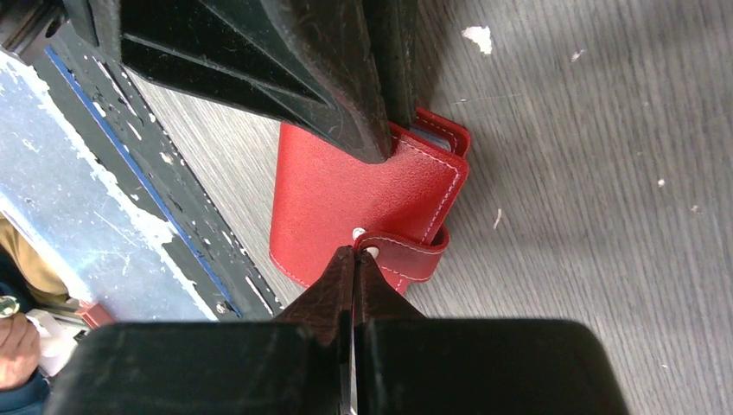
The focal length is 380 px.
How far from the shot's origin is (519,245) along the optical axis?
0.473ft

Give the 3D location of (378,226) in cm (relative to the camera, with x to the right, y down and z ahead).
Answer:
(0.6, 0.5, 14.6)

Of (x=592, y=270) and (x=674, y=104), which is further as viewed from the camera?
(x=592, y=270)

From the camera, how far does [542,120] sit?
11.5cm

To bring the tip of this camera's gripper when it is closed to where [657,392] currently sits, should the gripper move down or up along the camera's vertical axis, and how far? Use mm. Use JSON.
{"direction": "down", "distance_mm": 54}

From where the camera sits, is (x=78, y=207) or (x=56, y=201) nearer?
(x=78, y=207)

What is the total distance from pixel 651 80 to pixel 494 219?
2.53 inches

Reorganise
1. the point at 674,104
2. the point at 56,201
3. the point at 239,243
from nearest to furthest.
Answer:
the point at 674,104, the point at 239,243, the point at 56,201

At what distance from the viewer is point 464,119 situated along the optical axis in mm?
128

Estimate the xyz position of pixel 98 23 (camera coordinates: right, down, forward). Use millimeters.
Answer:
(-52, -37, 73)

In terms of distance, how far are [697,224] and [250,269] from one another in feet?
0.79

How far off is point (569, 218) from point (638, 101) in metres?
0.04

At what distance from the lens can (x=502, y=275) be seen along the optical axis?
156 mm

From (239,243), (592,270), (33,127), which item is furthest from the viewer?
(33,127)

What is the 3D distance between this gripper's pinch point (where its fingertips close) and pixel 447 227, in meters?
0.04

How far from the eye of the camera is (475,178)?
13.7 centimetres

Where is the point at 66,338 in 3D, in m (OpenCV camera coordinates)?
(-0.613, 0.262, 0.768)

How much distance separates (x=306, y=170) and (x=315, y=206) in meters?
0.02

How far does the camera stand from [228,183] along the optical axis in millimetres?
222

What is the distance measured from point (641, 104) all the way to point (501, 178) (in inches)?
1.77

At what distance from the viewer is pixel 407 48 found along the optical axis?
9.8 cm

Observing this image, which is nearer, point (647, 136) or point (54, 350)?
point (647, 136)

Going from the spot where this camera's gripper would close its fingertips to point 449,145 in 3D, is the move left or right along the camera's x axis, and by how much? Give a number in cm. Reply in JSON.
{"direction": "right", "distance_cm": 3.3}

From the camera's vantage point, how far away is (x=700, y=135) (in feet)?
0.32

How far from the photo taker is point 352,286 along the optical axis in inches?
4.14

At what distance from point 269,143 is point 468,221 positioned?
0.334ft

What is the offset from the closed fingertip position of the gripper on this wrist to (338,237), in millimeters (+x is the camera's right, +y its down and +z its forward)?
(-7, -7, 10)
